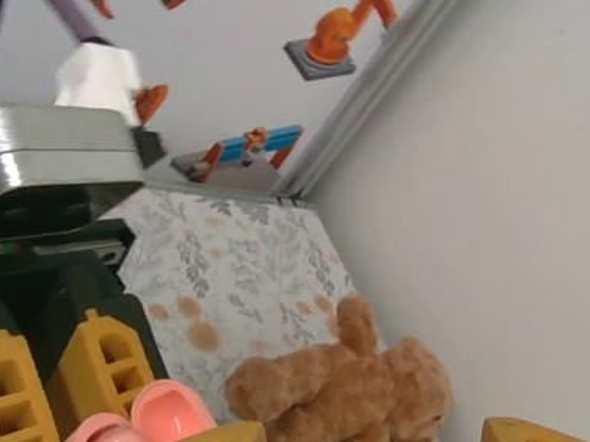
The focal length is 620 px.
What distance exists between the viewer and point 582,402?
662 mm

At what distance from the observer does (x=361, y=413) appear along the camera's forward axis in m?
0.649

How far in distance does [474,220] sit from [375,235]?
0.602ft

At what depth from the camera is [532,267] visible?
727 millimetres

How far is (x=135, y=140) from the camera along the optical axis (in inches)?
7.61

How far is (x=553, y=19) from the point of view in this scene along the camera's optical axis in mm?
741

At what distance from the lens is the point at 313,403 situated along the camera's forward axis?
2.057 ft

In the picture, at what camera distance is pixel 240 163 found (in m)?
0.974

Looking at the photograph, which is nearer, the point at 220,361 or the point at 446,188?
the point at 220,361

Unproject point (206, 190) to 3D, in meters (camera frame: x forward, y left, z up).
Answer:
(0.912, 0.125, 0.044)

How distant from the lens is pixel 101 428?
0.191 meters

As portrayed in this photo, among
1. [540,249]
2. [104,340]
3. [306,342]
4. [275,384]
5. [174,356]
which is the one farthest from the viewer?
[306,342]

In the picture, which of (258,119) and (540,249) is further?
(258,119)

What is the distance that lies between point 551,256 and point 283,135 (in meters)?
0.445

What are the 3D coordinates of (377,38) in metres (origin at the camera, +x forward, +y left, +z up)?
(0.873, -0.117, 0.260)

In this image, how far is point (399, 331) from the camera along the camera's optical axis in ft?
2.902

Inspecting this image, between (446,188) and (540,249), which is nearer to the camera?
(540,249)

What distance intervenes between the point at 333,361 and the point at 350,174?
42.3 cm

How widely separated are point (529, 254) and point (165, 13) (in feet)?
1.701

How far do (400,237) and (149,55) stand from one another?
16.51 inches

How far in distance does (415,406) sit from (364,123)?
0.474 m

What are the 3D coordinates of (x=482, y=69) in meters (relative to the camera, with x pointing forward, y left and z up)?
(0.820, -0.255, 0.207)

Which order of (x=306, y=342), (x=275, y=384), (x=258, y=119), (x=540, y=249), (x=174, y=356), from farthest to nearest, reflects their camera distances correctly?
(x=258, y=119) > (x=306, y=342) > (x=540, y=249) > (x=174, y=356) > (x=275, y=384)
